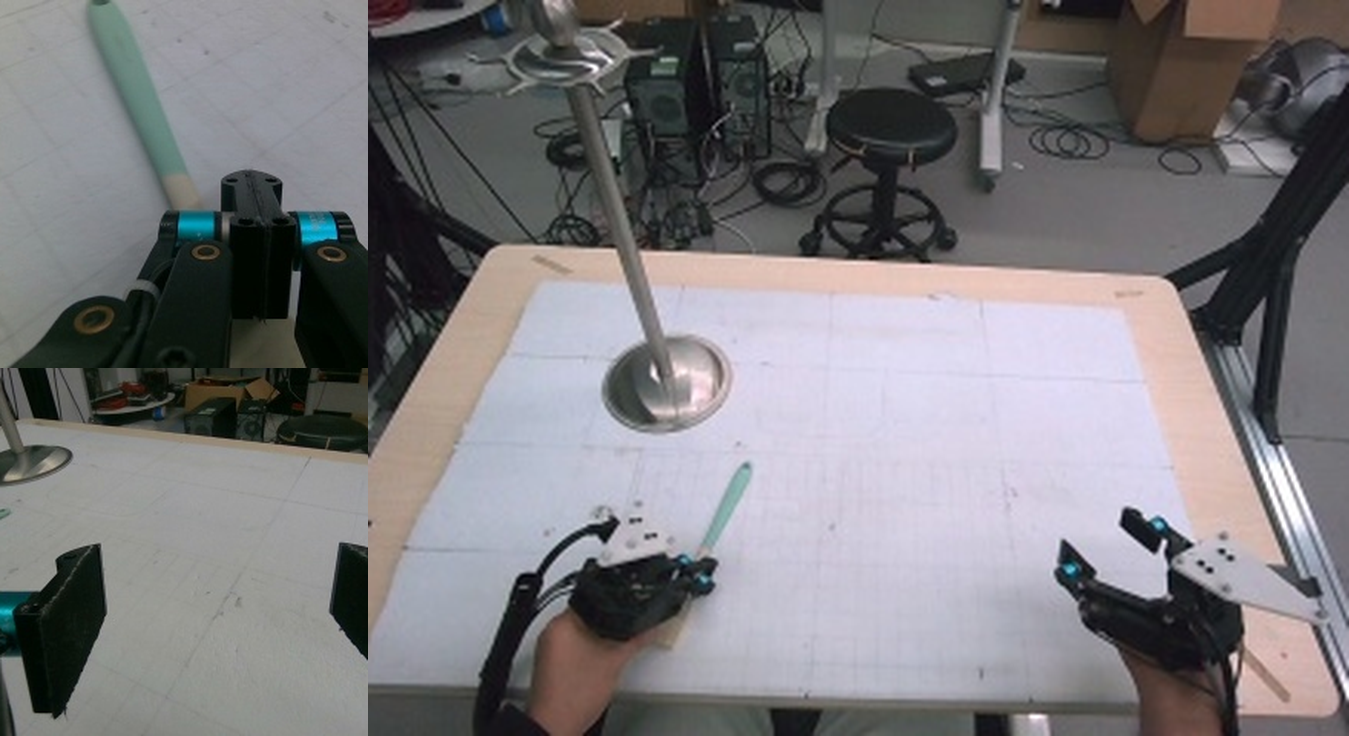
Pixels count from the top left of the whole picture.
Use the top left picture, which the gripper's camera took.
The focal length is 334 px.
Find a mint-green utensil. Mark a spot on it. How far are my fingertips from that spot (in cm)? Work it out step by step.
Where the fingertips would meet: at (244, 205), depth ≈ 11.4 cm
Mint-green utensil: at (137, 92), depth ≈ 13.7 cm
Ahead = object depth - fingertip depth = 13.7 - 11.4 = 2.3 cm
Right of the fingertips ≈ -4.2 cm
Down from the fingertips ≈ -4.5 cm
Straight-line distance = √(ahead² + right² + down²) = √(2.3² + (-4.2)² + (-4.5)²) = 6.6 cm
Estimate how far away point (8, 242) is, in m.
0.104
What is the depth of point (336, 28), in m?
0.173
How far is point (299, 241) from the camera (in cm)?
7.9
